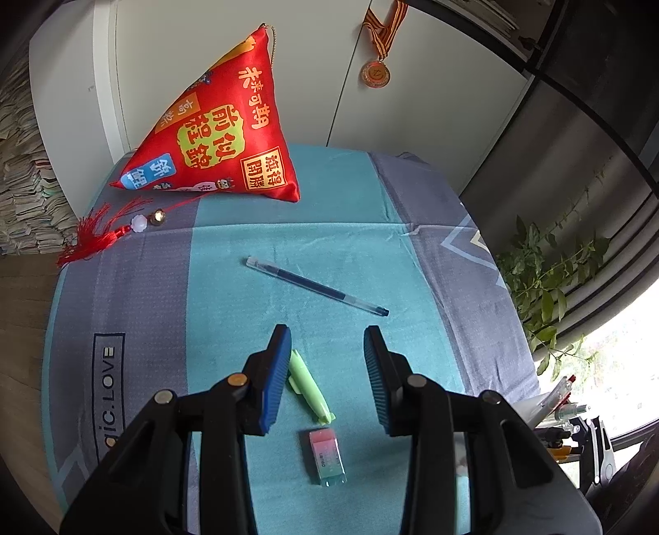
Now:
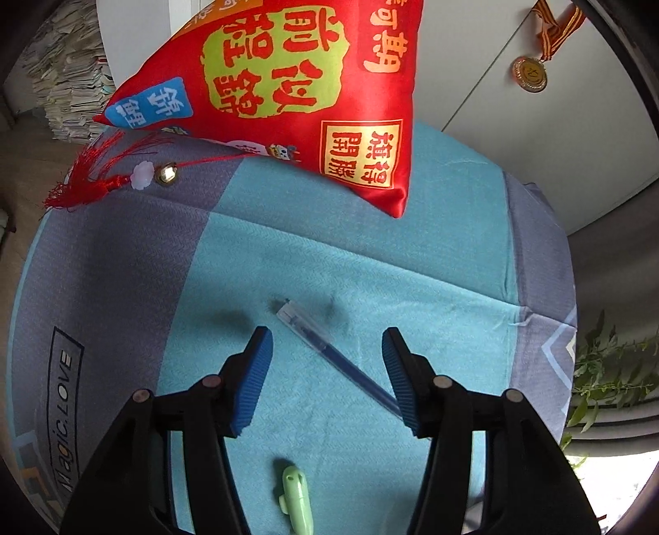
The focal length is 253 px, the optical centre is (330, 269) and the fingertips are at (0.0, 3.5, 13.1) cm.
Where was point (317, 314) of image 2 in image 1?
[268, 258]
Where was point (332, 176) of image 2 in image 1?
[253, 188]
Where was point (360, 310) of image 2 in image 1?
[291, 250]
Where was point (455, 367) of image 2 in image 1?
[368, 267]
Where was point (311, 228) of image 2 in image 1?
[250, 219]
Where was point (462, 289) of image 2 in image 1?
[351, 223]
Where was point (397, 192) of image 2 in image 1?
[291, 185]
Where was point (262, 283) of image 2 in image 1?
[233, 253]
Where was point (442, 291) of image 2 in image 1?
[336, 228]
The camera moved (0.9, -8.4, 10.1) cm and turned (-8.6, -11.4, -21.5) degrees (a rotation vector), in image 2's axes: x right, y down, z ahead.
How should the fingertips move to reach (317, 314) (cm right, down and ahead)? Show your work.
Same point in image 1: (268, 258)
Lens distortion: small
Without the rotation = (268, 258) rotated by (8.6, 11.4, 21.5) degrees = (333, 208)
Parallax in y = 208 - 314 = -106 px
Pixels from centre = 208 - 269 = -61 px
Depth = (focal length * move down - pixels from centre * move ahead) / parallax = (253 * (-8.4) - (-61) * 10.1) / (-106) = (-2125.2 - (-616.1)) / (-106) = -1509.1 / (-106) = 14.2 cm
Right of the camera = (x - centre x) * depth / focal length = (317 - 330) * 14.2 / 253 = -0.7 cm
Down from the camera = (y - centre y) * depth / focal length = (314 - 269) * 14.2 / 253 = 2.5 cm
From the fingertips = (right, down, depth) - fingertips = (-0.7, 2.5, 14.2) - (0.0, 3.5, 13.1) = (-0.7, -1.0, 1.1) cm
Between the fingers? maybe
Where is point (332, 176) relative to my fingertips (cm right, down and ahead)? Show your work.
Same point in image 1: (253, 188)
Lens distortion: too large to triangulate
Depth ~ 14.7 cm
Right of the camera ~ 0.1 cm
Down from the camera ~ -5.6 cm
From the fingertips = (right, down, depth) - fingertips = (0.1, -5.6, 14.7) - (0.0, 3.5, 13.1) = (0.1, -9.1, 1.6) cm
Between the fingers? no
